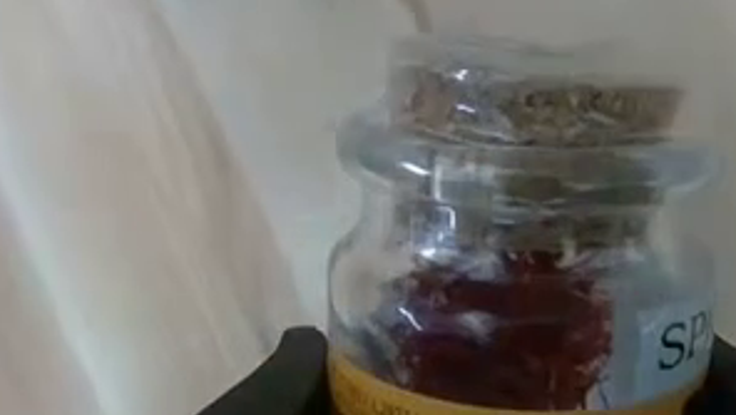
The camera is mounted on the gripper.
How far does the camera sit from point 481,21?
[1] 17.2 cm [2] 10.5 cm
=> 1
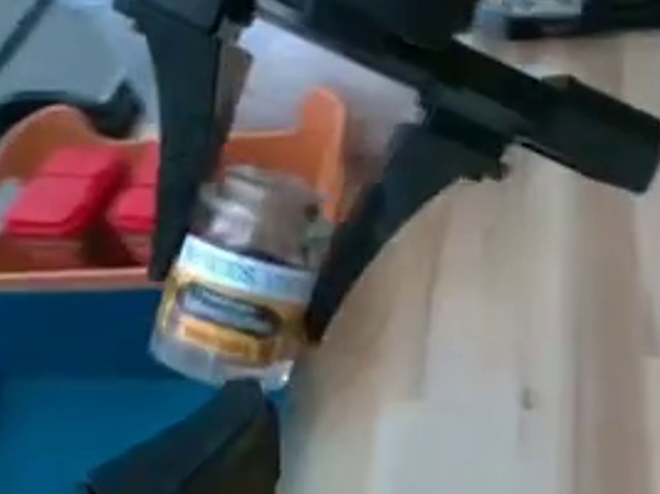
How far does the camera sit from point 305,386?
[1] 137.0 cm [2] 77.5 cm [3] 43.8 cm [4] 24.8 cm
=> 3
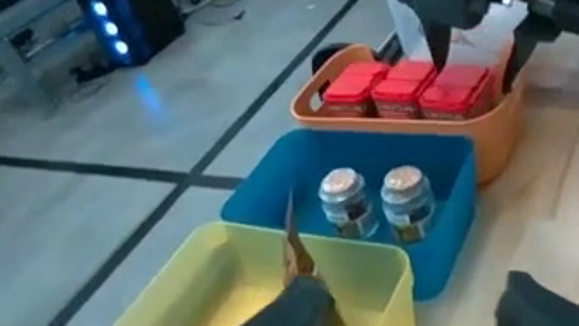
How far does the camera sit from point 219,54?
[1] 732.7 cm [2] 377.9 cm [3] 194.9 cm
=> 2
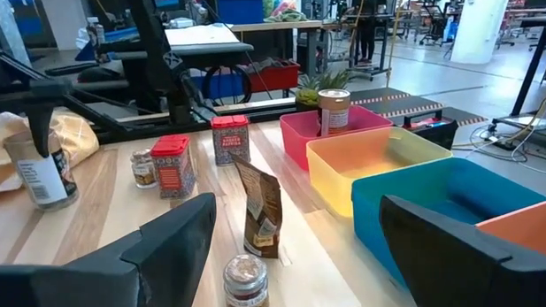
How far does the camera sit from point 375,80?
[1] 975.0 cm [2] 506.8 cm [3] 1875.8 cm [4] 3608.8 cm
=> 2
